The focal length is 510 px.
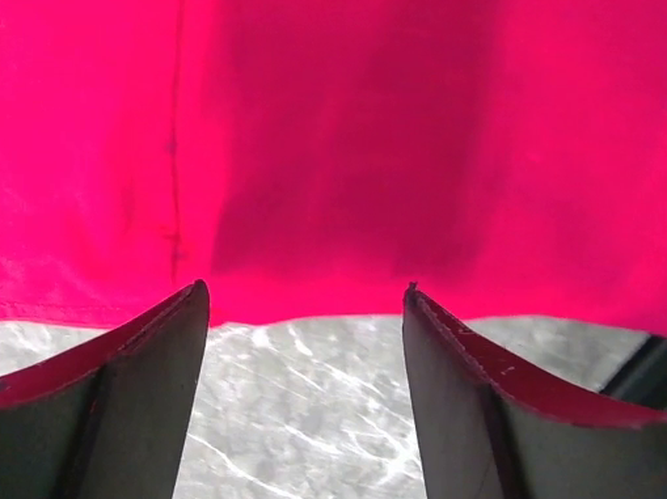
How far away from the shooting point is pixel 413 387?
0.443ft

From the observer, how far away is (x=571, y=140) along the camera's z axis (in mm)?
131

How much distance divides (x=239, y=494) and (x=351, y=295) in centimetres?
14.3

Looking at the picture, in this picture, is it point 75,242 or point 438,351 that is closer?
point 438,351

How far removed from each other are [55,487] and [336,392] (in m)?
0.14

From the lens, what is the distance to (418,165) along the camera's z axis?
0.456ft

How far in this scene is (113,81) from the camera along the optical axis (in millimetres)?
133

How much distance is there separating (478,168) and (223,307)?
0.09 meters

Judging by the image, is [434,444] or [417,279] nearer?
[434,444]

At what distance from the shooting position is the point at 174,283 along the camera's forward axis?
169 millimetres

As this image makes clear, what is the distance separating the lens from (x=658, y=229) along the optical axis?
0.14 meters

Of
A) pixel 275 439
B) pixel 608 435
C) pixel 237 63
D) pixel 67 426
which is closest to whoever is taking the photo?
pixel 608 435

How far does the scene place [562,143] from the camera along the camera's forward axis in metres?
0.13

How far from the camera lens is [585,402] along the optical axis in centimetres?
7.2

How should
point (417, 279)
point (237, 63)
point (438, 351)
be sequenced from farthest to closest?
point (417, 279) → point (237, 63) → point (438, 351)

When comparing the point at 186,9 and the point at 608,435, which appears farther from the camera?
the point at 186,9

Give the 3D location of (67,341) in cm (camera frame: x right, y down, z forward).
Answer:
(-10.3, 3.5, 19.6)

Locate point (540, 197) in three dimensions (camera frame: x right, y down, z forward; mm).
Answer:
(57, -14, 141)

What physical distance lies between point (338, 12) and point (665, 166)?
92 millimetres

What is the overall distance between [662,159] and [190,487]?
239mm

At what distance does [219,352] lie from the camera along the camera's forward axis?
192 millimetres

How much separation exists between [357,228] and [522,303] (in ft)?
0.19

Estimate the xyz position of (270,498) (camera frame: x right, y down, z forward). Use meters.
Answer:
(-0.030, 0.121, 0.249)
